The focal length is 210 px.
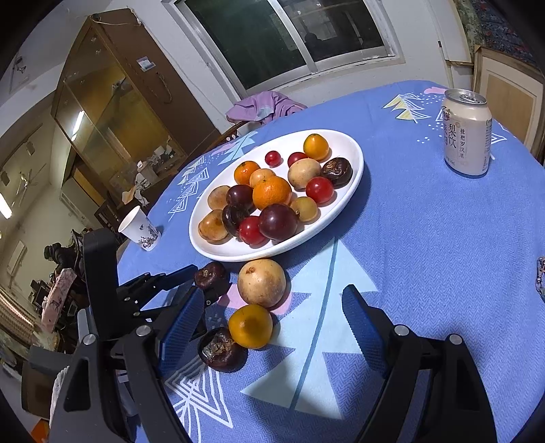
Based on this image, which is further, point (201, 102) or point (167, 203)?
point (201, 102)

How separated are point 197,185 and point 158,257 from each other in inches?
8.76

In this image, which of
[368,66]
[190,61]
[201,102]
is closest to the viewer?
[368,66]

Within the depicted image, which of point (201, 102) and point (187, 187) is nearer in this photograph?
point (187, 187)

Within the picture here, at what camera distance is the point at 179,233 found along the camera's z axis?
0.379 m

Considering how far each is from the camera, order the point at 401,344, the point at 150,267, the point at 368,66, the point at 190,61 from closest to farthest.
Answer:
1. the point at 401,344
2. the point at 150,267
3. the point at 368,66
4. the point at 190,61

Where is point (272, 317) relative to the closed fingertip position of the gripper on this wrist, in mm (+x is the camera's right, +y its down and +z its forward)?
(-2, 41, 52)

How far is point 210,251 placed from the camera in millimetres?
241

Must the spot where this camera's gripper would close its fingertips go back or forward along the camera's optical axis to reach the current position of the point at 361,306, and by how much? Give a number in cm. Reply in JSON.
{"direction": "back", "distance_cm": 3.8}

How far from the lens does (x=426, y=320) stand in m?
0.114

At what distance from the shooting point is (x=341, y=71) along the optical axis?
0.953 meters

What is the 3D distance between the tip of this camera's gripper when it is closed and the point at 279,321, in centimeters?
6.3

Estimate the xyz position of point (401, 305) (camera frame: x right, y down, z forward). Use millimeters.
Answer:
(97, 56, 132)

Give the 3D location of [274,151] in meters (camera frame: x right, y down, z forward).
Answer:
(0.001, -0.137, 0.336)

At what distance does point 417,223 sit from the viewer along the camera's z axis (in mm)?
167

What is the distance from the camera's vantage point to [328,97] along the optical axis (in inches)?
42.64

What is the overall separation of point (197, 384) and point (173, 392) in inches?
1.69

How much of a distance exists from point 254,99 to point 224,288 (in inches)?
43.09

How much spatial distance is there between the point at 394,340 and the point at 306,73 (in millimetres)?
1500

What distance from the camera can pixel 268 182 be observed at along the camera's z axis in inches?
9.36

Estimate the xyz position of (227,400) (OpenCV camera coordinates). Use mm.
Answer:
(-41, 150, 140)

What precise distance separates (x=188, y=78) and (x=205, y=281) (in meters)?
1.537

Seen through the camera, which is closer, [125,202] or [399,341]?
[399,341]

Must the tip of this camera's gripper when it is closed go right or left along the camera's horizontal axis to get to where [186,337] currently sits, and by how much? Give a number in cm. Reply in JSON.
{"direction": "left", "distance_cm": 4.4}

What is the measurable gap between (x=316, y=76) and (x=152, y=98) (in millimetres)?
1014

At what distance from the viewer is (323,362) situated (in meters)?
0.134

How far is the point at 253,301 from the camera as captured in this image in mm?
174
